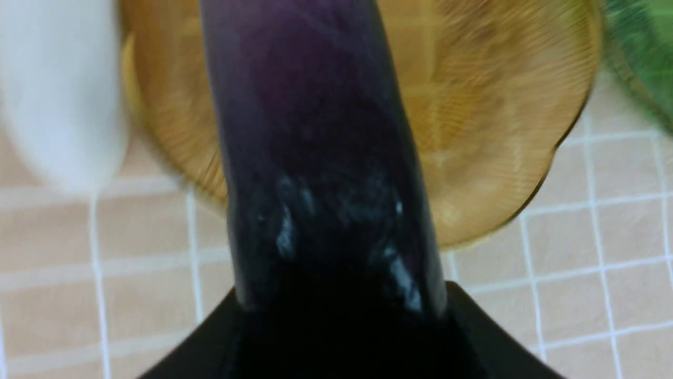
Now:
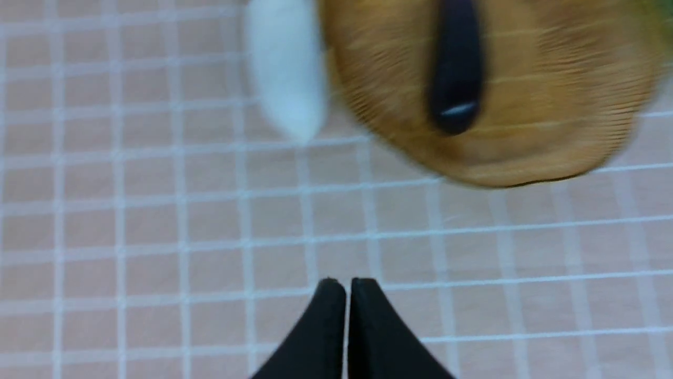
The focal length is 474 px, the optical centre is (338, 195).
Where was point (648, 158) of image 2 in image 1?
[567, 195]
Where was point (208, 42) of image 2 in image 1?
out of view
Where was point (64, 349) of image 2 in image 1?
out of view
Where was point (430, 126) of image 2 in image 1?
hidden
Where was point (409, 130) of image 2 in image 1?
hidden
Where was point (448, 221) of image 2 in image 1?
hidden
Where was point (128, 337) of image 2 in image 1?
out of view
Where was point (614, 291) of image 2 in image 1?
hidden
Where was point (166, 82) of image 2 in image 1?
out of view
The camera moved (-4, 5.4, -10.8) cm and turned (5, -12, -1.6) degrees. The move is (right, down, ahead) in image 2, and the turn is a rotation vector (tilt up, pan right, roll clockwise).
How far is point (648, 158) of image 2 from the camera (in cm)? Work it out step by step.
Match in image 1: (567, 195)
Lens distortion: small
Corrected for the turn = (567, 195) rotated by (-5, 12, 1.6) degrees = (706, 248)
Disparity in y = 248 - 158 = 90 px
Pixels from centre = 248 - 195 = 53 px
Depth = (focal length * move down - pixels from centre * move ahead) / disparity = (474 * 5.4 - 53 * (-10.8)) / 90 = (2559.6 - (-572.4)) / 90 = 3132 / 90 = 34.8 cm
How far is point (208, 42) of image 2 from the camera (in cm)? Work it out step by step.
Match in image 1: out of view, so can't triangulate
Depth ~ 38.5 cm
